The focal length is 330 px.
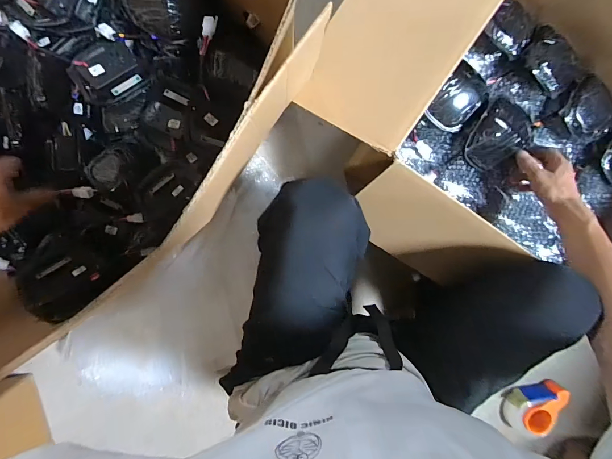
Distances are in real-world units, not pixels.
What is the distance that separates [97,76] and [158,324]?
0.514 metres

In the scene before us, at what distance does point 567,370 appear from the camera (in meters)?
0.889

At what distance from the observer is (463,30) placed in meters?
0.469

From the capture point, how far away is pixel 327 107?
1.705ft

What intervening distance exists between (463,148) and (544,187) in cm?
15.2

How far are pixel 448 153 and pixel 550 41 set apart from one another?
0.255 metres

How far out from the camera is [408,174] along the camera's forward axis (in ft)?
1.560

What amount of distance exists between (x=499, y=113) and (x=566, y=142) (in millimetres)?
197

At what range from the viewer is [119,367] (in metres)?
0.808

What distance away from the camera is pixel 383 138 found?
47.2 centimetres

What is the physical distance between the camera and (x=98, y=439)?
880 mm

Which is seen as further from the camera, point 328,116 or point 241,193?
point 241,193

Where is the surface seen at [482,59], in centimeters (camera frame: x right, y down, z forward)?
(35.5, -34.0, 65.6)

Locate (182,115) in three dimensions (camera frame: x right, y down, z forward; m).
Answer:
(-0.225, -0.208, 0.592)

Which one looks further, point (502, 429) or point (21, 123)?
point (502, 429)

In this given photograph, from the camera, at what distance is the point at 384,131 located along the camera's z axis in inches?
18.64

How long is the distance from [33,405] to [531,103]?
138.9cm

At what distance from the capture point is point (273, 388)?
495 mm

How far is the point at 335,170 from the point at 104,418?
35.58 inches

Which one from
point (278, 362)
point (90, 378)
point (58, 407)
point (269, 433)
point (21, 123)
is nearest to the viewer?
point (269, 433)

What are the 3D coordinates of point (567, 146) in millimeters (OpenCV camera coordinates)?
(536, -171, 670)

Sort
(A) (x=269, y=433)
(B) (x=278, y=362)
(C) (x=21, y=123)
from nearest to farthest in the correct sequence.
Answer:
(A) (x=269, y=433), (B) (x=278, y=362), (C) (x=21, y=123)

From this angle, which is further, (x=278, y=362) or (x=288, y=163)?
(x=288, y=163)
